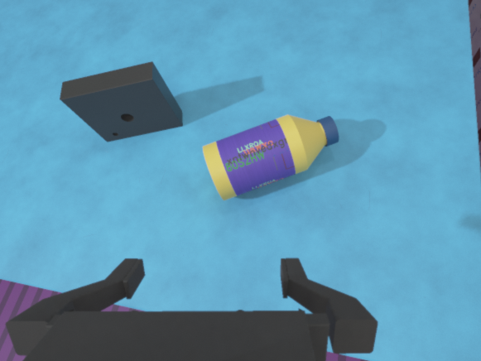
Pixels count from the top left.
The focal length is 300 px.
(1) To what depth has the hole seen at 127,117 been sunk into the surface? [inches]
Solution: 0.4 inches.
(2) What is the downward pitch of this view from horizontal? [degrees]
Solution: 61°.
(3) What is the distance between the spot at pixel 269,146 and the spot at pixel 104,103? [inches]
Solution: 7.9 inches.
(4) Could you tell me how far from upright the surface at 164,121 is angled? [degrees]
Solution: 0°.
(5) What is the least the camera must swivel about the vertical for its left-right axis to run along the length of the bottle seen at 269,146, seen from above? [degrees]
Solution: 17°.
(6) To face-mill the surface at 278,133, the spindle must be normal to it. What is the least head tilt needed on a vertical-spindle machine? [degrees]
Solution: 3°.
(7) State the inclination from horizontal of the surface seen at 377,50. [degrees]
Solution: 0°.
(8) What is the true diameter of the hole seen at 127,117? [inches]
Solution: 0.6 inches.
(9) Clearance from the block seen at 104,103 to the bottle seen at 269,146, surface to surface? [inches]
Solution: 3.0 inches.
